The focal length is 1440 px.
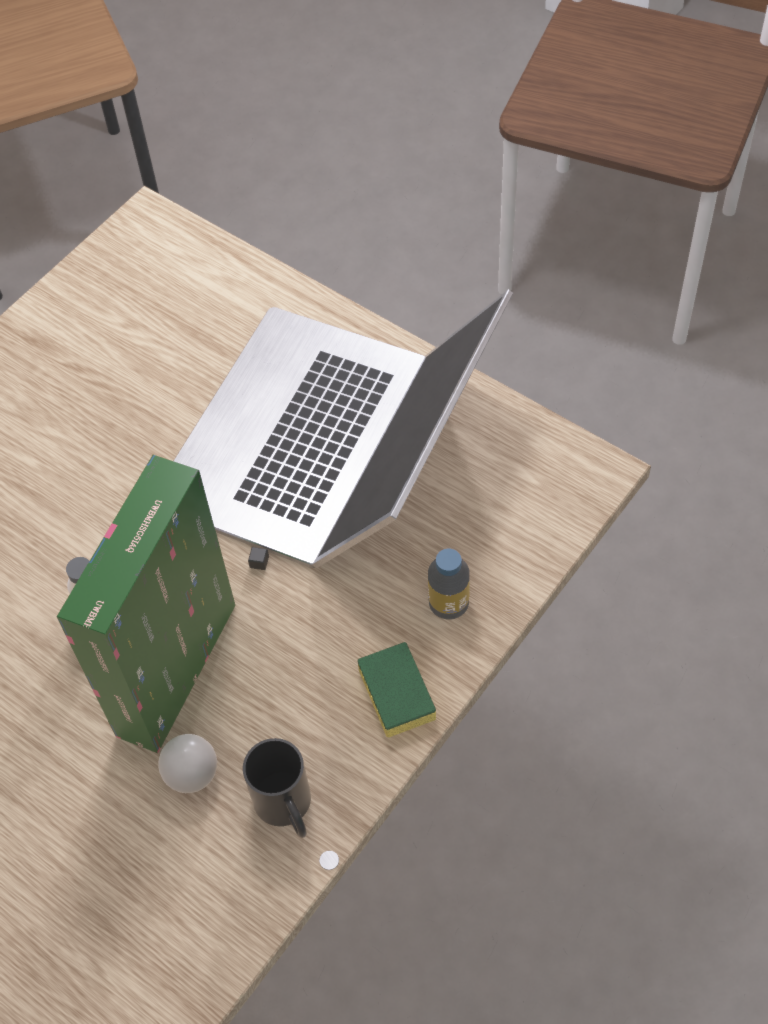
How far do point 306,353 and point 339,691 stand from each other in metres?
0.51

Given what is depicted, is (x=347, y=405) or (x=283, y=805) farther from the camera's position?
(x=347, y=405)

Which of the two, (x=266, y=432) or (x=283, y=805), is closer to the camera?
(x=283, y=805)

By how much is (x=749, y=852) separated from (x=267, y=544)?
3.517 feet

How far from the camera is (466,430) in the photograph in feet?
6.32

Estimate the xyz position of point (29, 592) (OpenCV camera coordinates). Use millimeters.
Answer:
(-447, 101, 1821)

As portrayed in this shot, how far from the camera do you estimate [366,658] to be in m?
1.72

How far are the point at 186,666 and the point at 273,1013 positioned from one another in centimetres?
84.8

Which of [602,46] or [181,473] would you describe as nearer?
[181,473]

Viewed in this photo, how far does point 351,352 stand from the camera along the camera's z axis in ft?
6.53

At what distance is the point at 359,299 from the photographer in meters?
3.06

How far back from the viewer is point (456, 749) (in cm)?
250.7

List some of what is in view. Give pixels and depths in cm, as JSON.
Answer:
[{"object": "coin", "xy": [329, 860], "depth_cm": 161.8}, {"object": "laptop", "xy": [325, 431], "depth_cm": 191.9}]

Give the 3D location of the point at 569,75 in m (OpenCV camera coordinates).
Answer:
(0.351, -0.825, 2.730)

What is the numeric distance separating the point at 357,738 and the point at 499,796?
82.4cm

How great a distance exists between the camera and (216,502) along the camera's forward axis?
186.7 centimetres

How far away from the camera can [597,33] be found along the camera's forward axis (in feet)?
9.15

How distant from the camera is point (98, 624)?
4.744 feet
